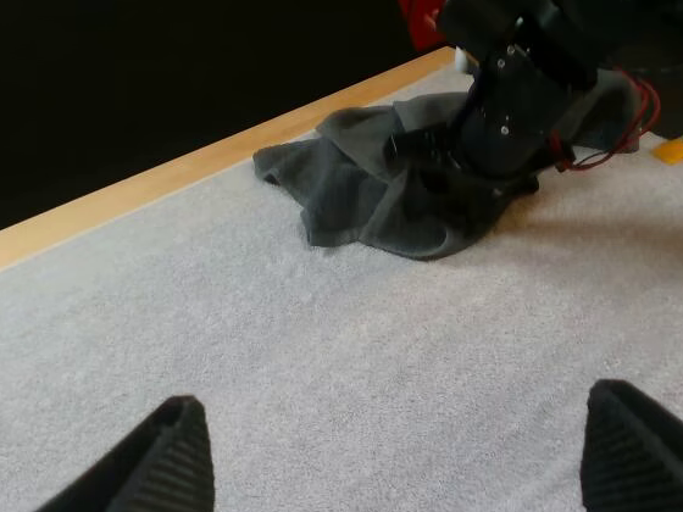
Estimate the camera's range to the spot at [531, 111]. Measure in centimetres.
47.3 cm
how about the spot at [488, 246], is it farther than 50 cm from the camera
Yes
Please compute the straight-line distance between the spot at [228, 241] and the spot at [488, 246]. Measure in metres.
0.219 m
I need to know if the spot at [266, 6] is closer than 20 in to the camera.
No
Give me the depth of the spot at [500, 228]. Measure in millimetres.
627 mm
